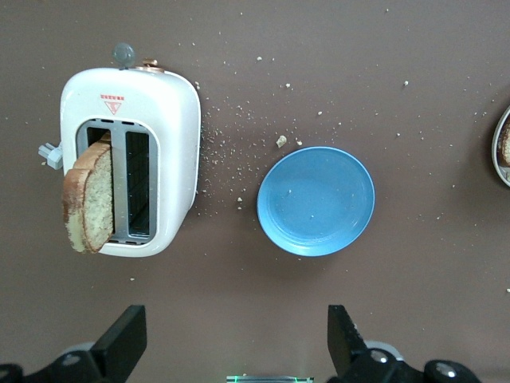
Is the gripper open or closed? Open.
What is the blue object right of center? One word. Plate
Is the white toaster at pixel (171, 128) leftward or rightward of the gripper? left
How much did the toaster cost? Can't tell from the photo.
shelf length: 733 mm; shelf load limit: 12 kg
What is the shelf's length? 733 mm
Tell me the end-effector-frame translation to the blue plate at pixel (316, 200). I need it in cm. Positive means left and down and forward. -11.2, -2.0, 37.6
